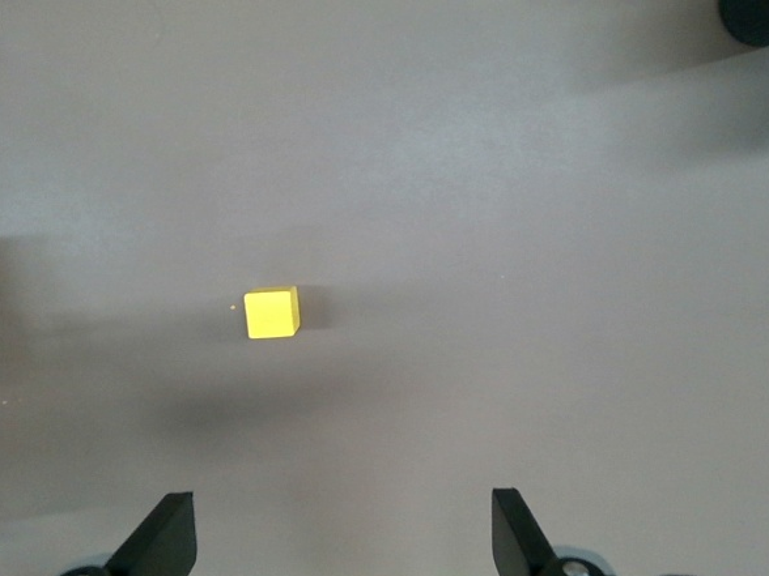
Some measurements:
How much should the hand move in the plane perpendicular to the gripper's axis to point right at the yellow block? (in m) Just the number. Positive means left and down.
(0.097, -0.025)

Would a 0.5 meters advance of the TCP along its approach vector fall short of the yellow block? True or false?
False

